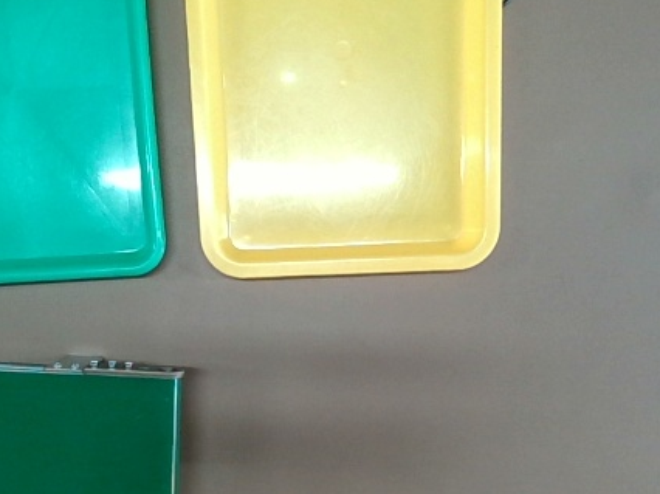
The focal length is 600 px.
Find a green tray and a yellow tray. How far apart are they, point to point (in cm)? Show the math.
Green tray: at (3, 96), depth ≈ 52.9 cm
Yellow tray: at (347, 79), depth ≈ 53.1 cm
Difference in the image plane ≈ 30.6 cm
Depth difference = 53.1 - 52.9 = 0.2 cm
Distance = sqrt(difference in the image plane^2 + depth difference^2) = sqrt(30.6^2 + 0.2^2) = 30.6 cm
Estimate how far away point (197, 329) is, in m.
0.563
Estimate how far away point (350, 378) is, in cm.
57.3
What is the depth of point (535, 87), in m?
0.536
